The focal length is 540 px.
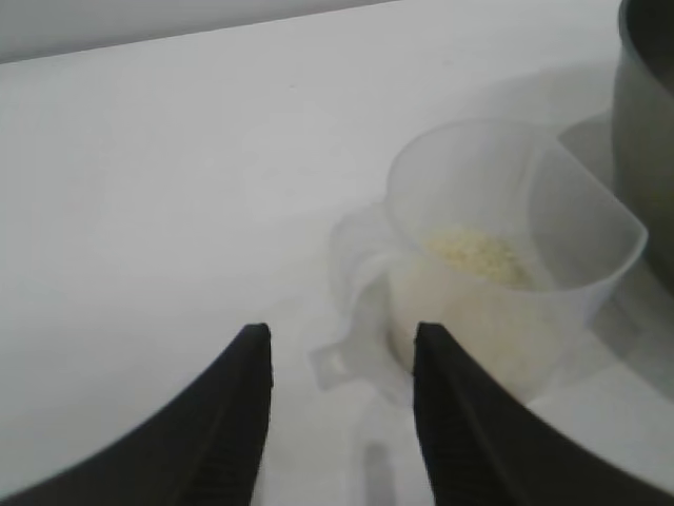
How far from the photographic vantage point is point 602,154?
0.293 metres

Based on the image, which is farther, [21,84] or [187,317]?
[21,84]

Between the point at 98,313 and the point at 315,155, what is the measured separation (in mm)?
133

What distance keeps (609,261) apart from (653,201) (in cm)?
4.4

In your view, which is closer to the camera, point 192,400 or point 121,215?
point 192,400

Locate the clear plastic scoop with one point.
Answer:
[506,265]

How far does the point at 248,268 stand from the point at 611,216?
17.2cm

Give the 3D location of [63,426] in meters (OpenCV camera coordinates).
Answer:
(-0.094, 0.063, 0.185)

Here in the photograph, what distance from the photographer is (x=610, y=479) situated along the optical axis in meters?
0.067

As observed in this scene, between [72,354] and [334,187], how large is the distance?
137 millimetres

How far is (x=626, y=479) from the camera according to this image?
0.222ft

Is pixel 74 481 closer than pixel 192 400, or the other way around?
pixel 74 481

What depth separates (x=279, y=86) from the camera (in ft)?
1.110

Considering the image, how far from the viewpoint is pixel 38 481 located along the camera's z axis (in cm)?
17.2

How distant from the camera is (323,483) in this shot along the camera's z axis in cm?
17.3

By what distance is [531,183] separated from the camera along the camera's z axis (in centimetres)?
27.2

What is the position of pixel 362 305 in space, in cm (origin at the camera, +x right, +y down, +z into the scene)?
(0.8, 2.7, 22.1)

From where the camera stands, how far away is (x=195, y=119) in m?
0.312
